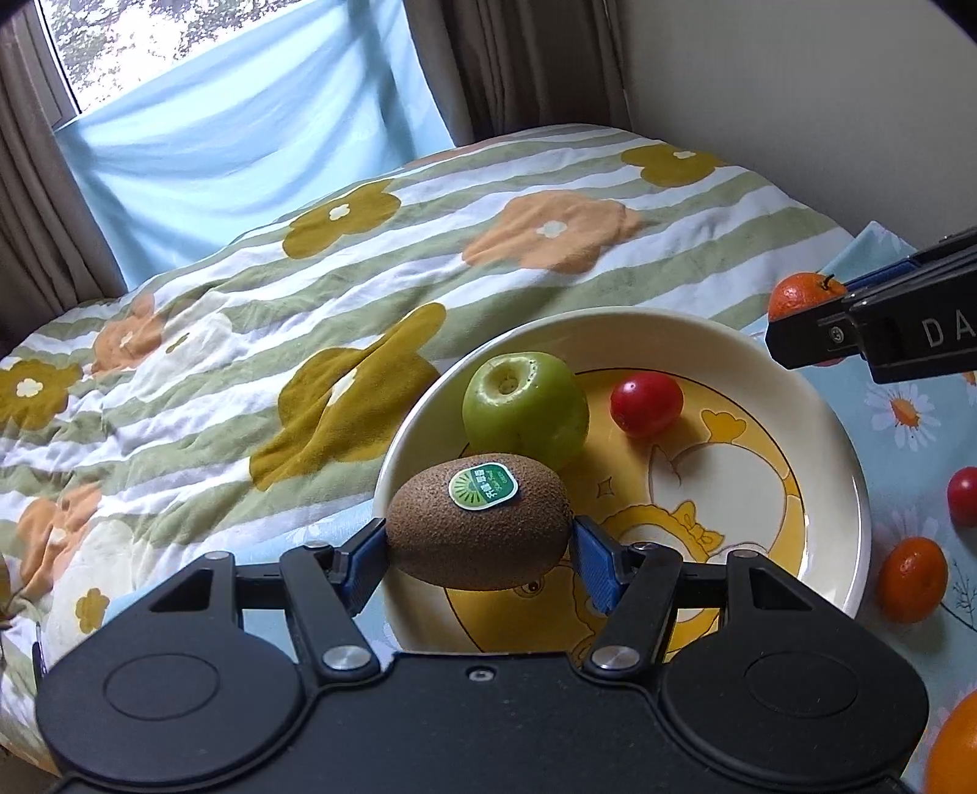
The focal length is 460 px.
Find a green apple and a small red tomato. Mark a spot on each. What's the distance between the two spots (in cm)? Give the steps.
Green apple: pixel (526, 410), depth: about 17.1 cm
Small red tomato: pixel (646, 404), depth: about 18.9 cm
Difference in the image plane: about 5.5 cm
Depth difference = 18.9 - 17.1 = 1.8 cm
Distance = sqrt(difference in the image plane^2 + depth difference^2) = sqrt(5.5^2 + 1.8^2) = 5.8 cm
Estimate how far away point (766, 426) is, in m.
0.184
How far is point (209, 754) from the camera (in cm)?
3.6
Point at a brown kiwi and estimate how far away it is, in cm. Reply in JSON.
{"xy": [480, 523], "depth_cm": 12.9}
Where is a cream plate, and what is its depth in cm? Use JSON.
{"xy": [819, 416], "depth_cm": 15.7}
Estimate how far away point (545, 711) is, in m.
0.052
